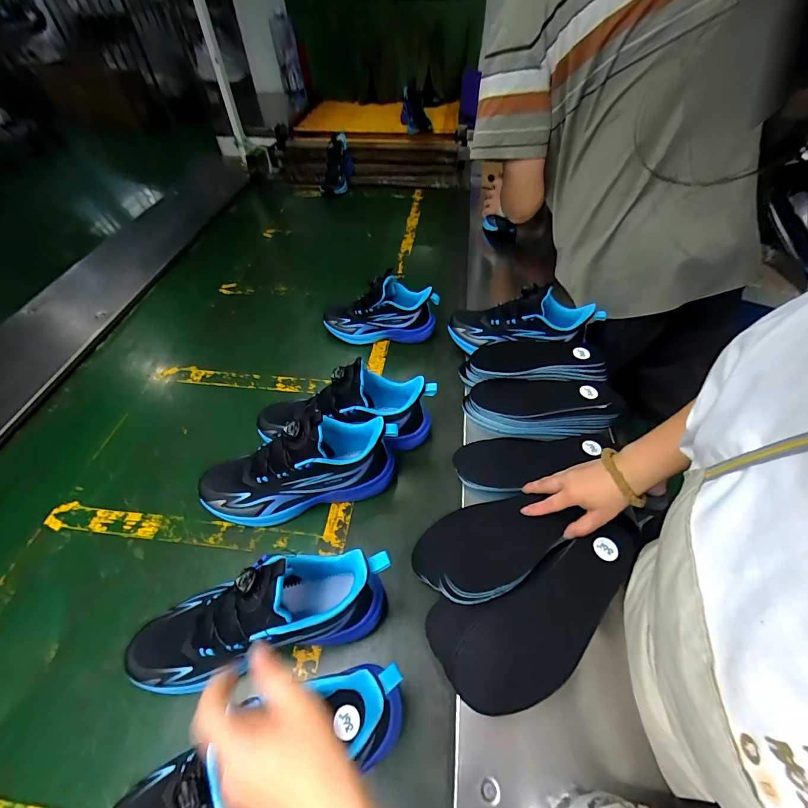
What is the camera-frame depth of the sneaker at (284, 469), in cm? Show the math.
Edge pixels: (198, 499), (385, 444)
Physical size across the view ≈ 27.3 cm
Size in the image = √((385 - 198)² + (499 - 444)²) = 195 px
Focal length ≈ 380 px
Depth = focal length × physical size / size in the image = 380 × 27.3 / 195 = 53.2 cm
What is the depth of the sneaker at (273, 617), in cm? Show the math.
Edge pixels: (124, 652), (390, 566)
Physical size across the view ≈ 30.2 cm
Size in the image = √((390 - 124)² + (652 - 566)²) = 280 px
Depth = focal length × physical size / size in the image = 380 × 30.2 / 280 = 41.0 cm
